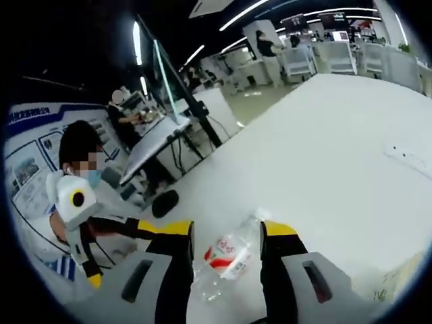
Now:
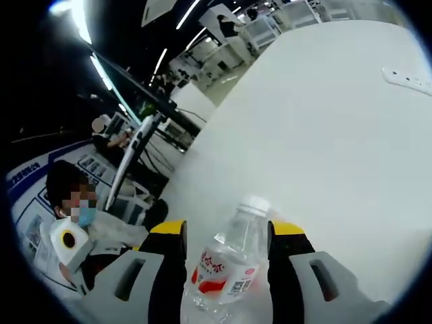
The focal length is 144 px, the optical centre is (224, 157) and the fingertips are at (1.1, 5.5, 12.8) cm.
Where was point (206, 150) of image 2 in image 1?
[225, 163]
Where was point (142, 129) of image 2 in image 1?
[180, 127]
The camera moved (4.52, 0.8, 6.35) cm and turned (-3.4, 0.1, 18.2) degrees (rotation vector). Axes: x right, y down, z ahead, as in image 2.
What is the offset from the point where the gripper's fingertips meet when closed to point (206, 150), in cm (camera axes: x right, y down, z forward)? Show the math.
In image 1: (225, 163)
Lens distortion: small
With the camera's turn undone = (225, 163) rotated by (3.4, -0.1, -18.2) degrees = (225, 154)
Disparity in x = 225 − 206 = 19 px
Pixels from centre = 225 − 224 = 1 px
Depth = (focal length × move right − pixels from centre × move ahead) ÷ disparity = (144 × 4.52 − 1 × 6.35) ÷ 19 = (650.88 − 6.35) ÷ 19 = 644.53 ÷ 19 = 33.9 cm
Right of the camera = (x − centre x) × depth ÷ focal length = (206 − 224) × 33.9 ÷ 144 = -4.2 cm
Down from the camera = (y − centre y) × depth ÷ focal length = (150 − 157) × 33.9 ÷ 144 = -1.6 cm
From the fingertips = (right, down, depth) − fingertips = (-4.2, -1.6, 33.9) − (1.1, 5.5, 12.8) = (-5.3, -7.1, 21.1) cm
Would the fingertips close on that exact spot? no
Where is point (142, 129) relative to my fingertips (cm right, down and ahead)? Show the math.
In image 1: (180, 127)
Lens distortion: too large to triangulate
Depth ≈ 27.4 cm
Right of the camera ≈ -18.0 cm
Down from the camera ≈ -6.2 cm
From the fingertips = (right, down, depth) − fingertips = (-18.0, -6.2, 27.4) − (1.1, 5.5, 12.8) = (-19.1, -11.7, 14.6) cm
Would the fingertips close on that exact spot? no
